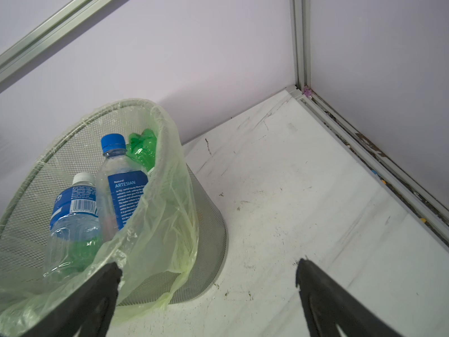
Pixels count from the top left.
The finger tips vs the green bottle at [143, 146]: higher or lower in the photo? In the photo, the finger tips appear lower than the green bottle at [143, 146].
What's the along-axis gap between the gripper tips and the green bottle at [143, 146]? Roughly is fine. Around 22 cm to go.
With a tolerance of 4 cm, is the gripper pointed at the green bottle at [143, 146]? Nope
